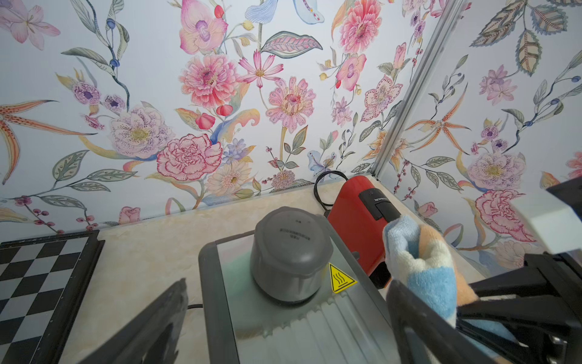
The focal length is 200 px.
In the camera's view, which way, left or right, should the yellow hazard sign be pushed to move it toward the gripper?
left
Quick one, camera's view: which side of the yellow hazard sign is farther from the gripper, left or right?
right
